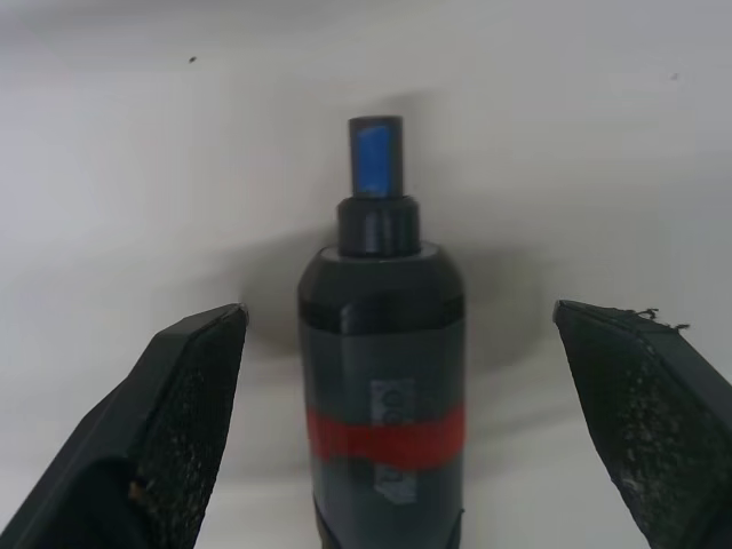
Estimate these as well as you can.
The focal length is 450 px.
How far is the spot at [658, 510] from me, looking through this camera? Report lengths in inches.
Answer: 2.7 inches
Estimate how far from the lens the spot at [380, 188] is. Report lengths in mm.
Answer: 86 millimetres
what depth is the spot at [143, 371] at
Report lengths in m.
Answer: 0.067 metres
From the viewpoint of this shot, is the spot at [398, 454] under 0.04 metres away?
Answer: no
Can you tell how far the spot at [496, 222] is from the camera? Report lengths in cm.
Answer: 10.5 centimetres
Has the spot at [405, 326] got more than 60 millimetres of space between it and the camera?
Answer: yes
